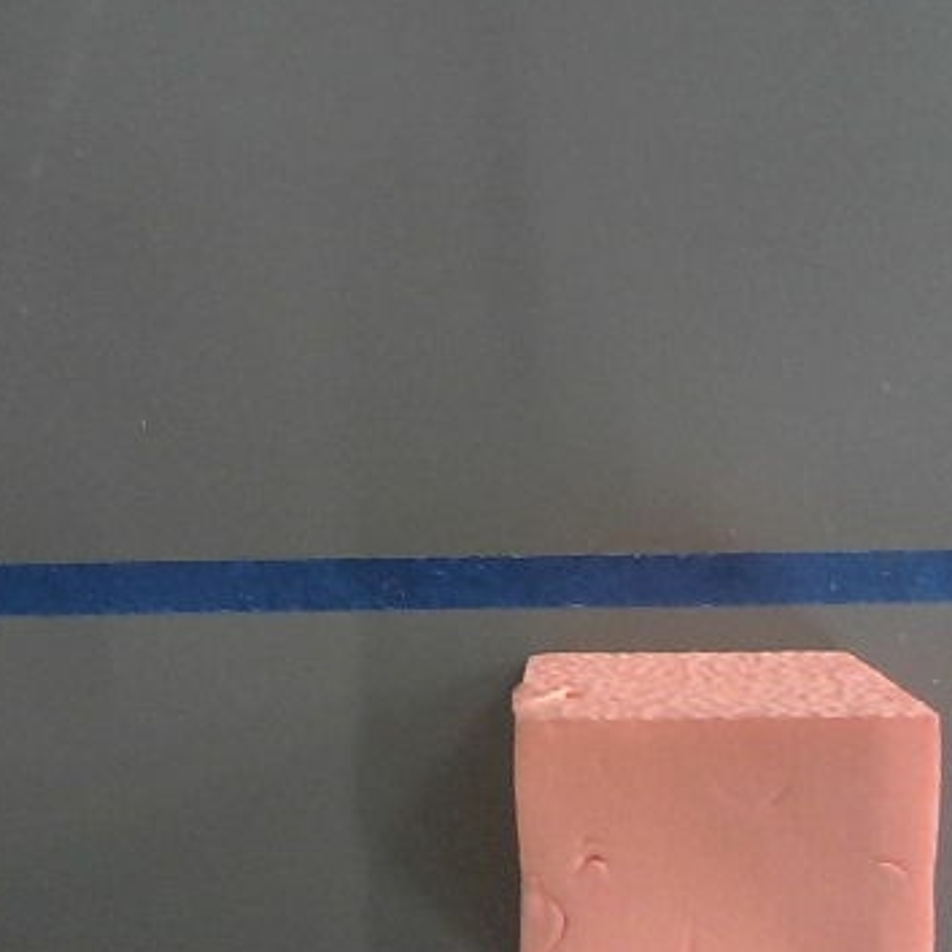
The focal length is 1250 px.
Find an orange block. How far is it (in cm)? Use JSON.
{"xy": [732, 810], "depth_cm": 17.5}
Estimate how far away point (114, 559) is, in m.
0.236
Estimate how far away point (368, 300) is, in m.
0.238
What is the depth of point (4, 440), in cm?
23.7
